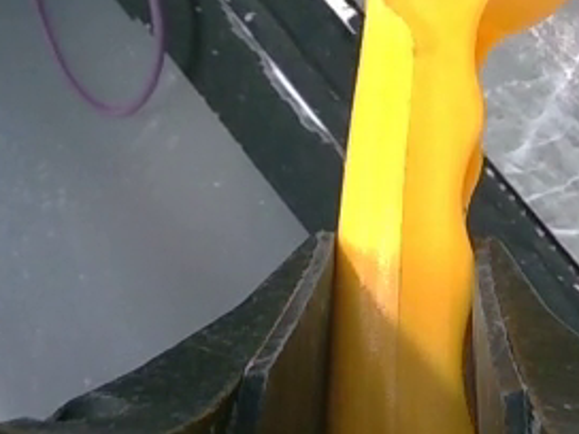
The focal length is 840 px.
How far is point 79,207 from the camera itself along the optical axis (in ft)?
2.07

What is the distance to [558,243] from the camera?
428mm

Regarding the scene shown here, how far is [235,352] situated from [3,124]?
609mm

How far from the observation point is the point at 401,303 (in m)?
0.12

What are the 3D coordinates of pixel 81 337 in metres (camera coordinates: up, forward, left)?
(-0.087, 0.657, 0.149)

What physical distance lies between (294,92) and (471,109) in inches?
14.69

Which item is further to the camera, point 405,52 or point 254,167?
point 254,167

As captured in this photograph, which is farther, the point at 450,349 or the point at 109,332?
the point at 109,332

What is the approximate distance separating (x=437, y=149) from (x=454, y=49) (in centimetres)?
2.0

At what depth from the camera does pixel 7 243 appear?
686mm

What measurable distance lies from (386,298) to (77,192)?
0.53 meters

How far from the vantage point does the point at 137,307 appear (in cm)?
61.7

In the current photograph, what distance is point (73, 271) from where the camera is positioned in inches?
25.56

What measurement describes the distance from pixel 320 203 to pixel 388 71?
1.209 feet

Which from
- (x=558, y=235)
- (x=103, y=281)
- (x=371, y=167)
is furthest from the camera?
(x=103, y=281)

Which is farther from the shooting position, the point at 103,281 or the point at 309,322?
the point at 103,281

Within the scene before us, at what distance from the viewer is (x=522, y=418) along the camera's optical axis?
0.232 feet

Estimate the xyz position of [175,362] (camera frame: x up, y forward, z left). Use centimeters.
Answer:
(-1.5, 9.3, 1.2)

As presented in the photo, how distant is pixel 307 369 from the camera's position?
10.8cm

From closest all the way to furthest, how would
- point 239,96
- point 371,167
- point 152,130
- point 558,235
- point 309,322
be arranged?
point 309,322 → point 371,167 → point 558,235 → point 239,96 → point 152,130

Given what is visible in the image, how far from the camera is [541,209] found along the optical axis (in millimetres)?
429

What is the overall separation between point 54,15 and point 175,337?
238 mm

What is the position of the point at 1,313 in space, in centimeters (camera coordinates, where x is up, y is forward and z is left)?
(-7.4, 70.7, 22.1)
